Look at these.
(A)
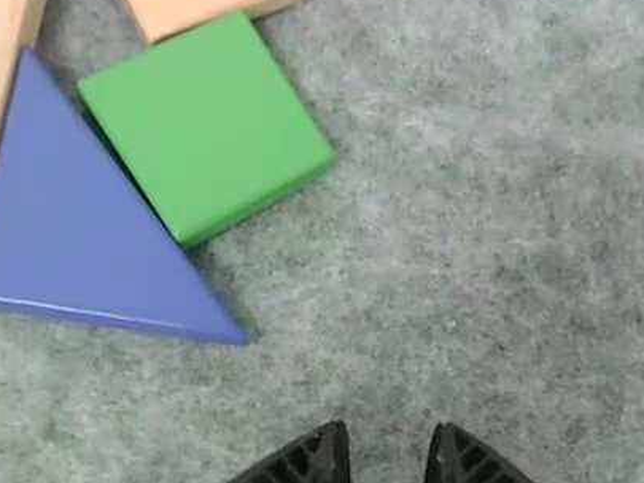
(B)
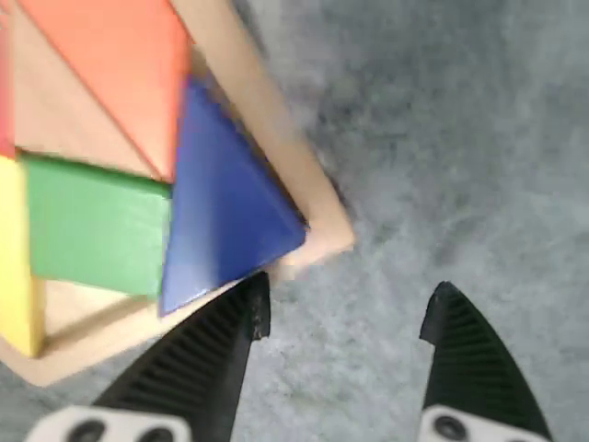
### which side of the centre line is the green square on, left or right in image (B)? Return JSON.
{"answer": "left"}

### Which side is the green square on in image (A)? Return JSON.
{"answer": "left"}

